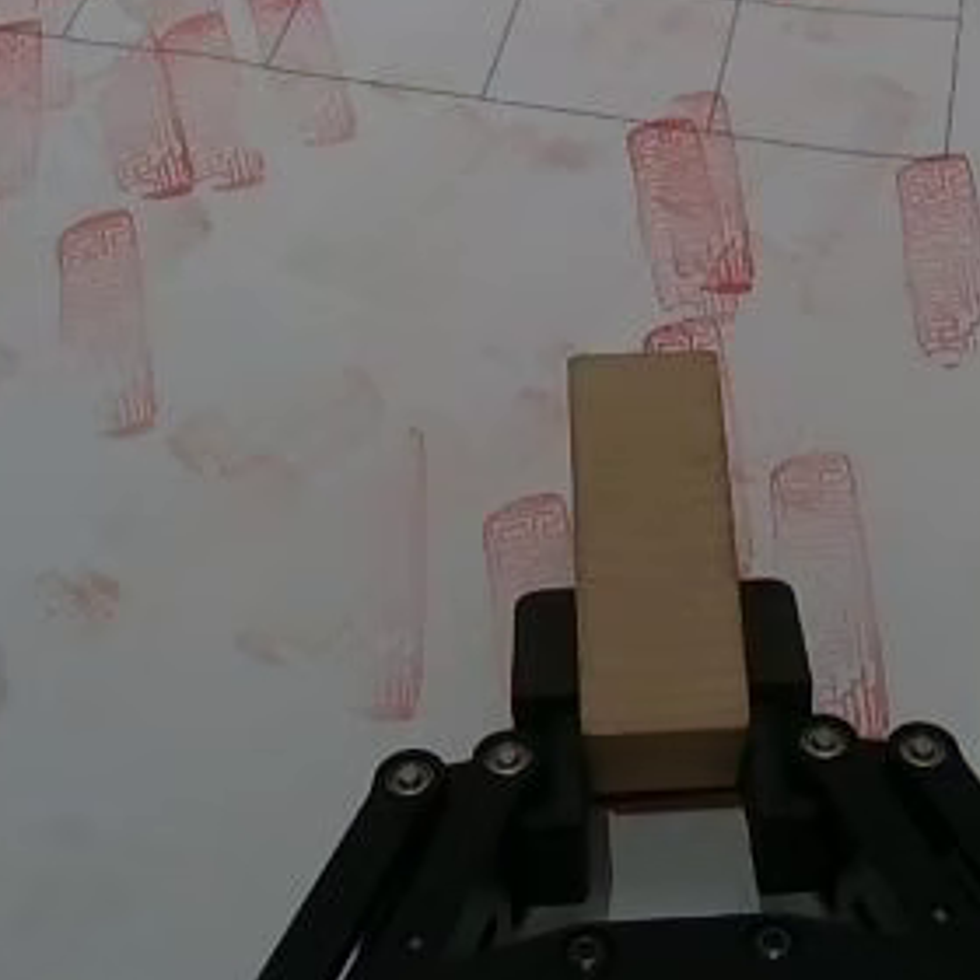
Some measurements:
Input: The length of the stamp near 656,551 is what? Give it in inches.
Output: Around 2.1 inches.
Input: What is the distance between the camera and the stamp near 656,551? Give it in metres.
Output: Around 0.162 metres.
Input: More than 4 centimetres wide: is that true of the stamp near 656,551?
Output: No.
